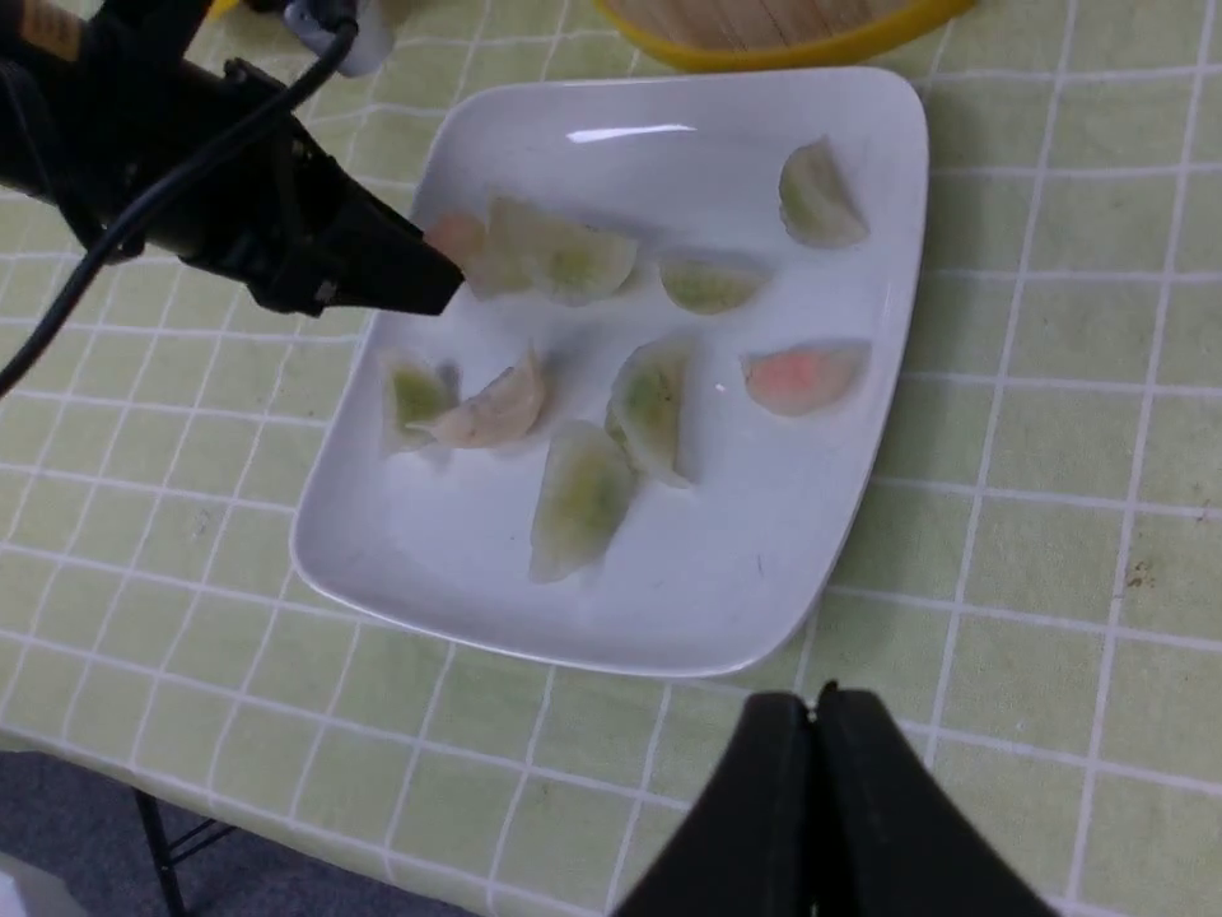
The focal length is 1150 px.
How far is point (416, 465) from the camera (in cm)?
46.5
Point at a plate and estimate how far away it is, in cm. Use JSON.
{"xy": [649, 157], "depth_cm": 48.6}
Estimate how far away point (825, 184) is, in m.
0.43
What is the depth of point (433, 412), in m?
0.47
